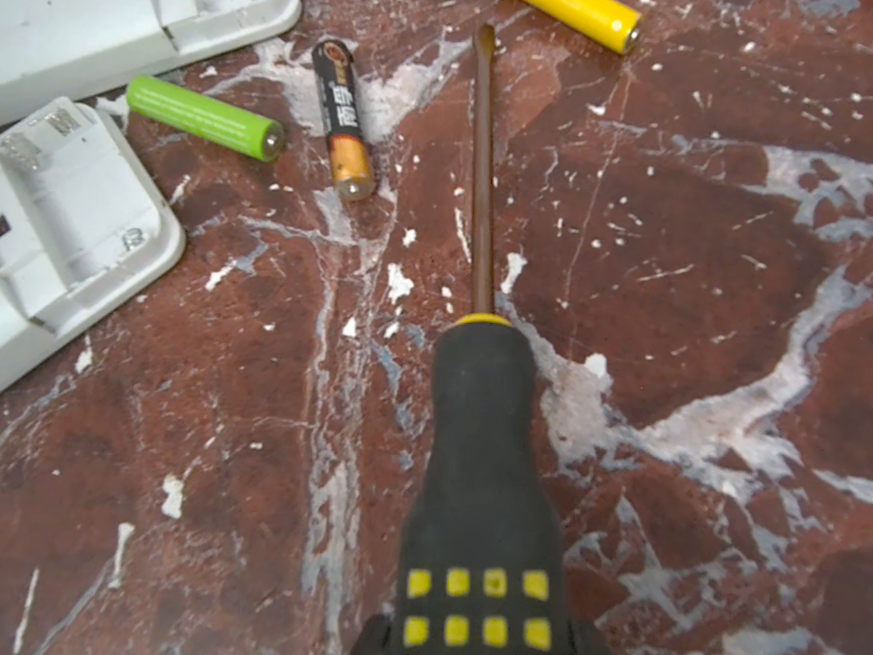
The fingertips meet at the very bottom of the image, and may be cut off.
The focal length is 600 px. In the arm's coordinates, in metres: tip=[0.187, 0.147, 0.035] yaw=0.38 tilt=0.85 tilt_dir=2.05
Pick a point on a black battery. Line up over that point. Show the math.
Black battery: pixel (344, 126)
Where the gripper would land: (464, 646)
Gap right in the picture ≈ -0.034 m
Gap up in the picture ≈ 0.109 m
Picture right, in the arm's axes = (cos(yaw), sin(yaw)) = (cos(0.38), sin(0.38)) = (0.929, 0.371)
Picture up, in the arm's axes = (-sin(yaw), cos(yaw)) = (-0.371, 0.929)
Move = gap right × picture right + gap up × picture up = -0.034 × (0.929, 0.371) + 0.109 × (-0.371, 0.929) = (-0.072, 0.089) m
Target = tip + move = (0.187, 0.147) + (-0.072, 0.089) = (0.115, 0.236) m
Length of the move = √((-0.072)² + 0.089²) = 0.114 m
Lined up before moving (within 0.02 m)? 0.114 ≥ 0.02, so no
